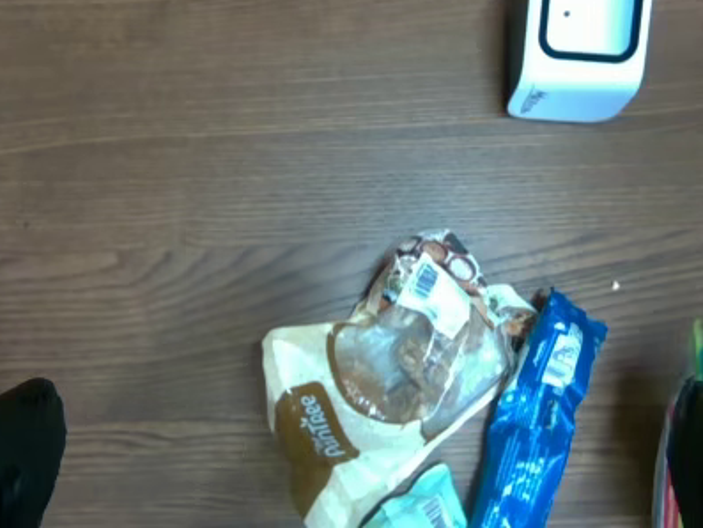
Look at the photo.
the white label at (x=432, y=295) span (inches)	1.9
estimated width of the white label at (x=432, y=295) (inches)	1.2
